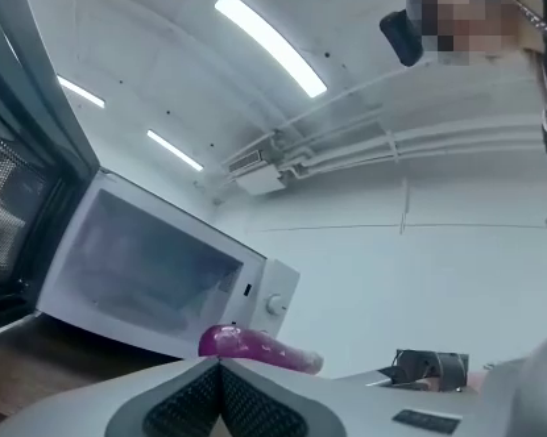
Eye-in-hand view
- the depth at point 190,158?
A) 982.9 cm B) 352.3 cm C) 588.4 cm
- B)
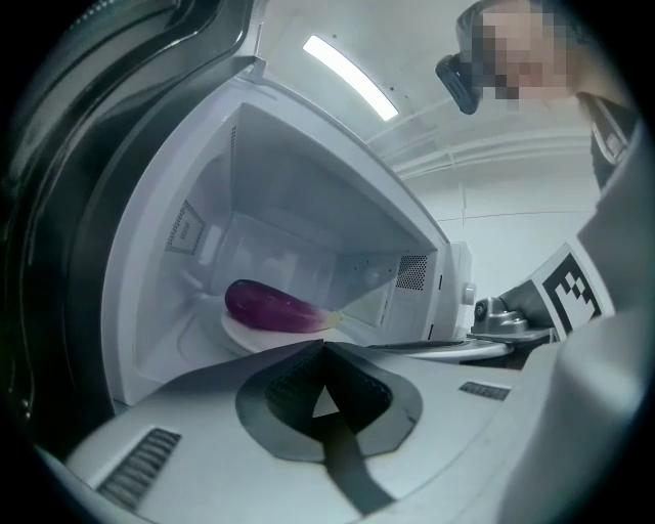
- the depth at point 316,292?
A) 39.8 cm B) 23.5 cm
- A)
